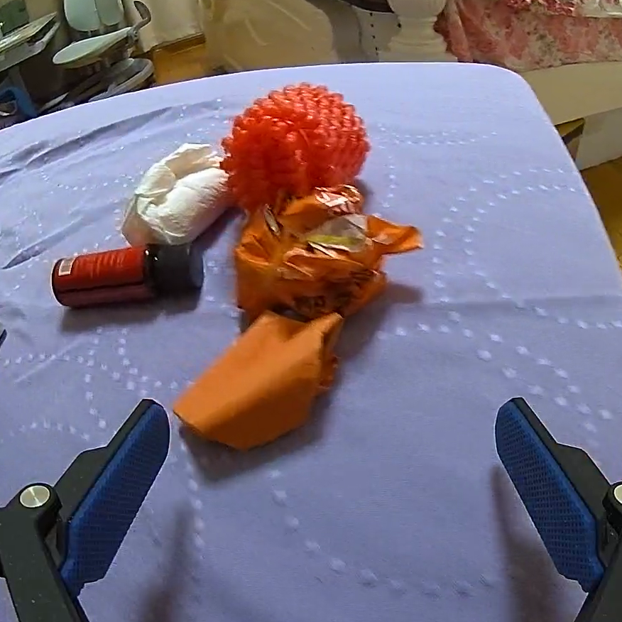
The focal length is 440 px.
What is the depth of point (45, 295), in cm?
19.3
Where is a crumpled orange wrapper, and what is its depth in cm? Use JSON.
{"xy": [319, 255], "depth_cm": 14.2}
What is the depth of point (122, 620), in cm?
9.4
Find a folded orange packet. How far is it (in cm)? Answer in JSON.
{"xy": [262, 390], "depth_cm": 12.4}
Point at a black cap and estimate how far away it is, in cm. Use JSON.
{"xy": [179, 269], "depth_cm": 17.0}
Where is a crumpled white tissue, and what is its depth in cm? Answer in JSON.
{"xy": [177, 199], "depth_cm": 18.4}
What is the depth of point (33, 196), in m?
0.267
